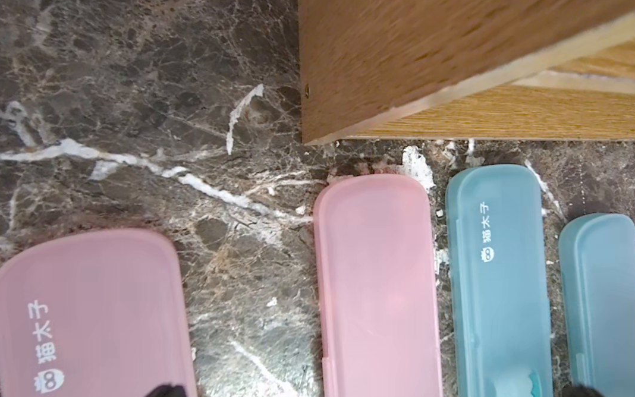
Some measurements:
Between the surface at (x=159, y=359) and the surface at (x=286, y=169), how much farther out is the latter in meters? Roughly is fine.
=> Approx. 0.03 meters.
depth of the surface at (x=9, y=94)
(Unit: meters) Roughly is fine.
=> Approx. 0.21 meters.
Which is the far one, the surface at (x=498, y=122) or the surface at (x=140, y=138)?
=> The surface at (x=498, y=122).
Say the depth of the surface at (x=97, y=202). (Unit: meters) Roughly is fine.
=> Approx. 0.22 meters.
